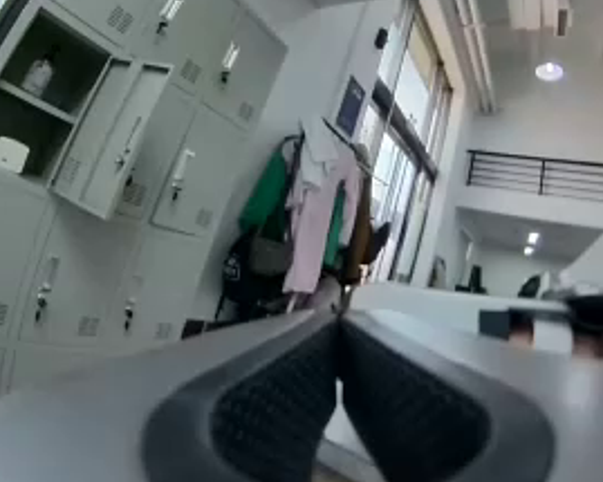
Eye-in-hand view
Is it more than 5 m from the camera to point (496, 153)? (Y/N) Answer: N
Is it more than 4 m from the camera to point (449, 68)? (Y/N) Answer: N
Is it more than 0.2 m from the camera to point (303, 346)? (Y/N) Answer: N
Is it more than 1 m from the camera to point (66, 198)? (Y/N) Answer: N
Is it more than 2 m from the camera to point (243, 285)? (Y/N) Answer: N
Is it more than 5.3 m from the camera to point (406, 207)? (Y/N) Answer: N
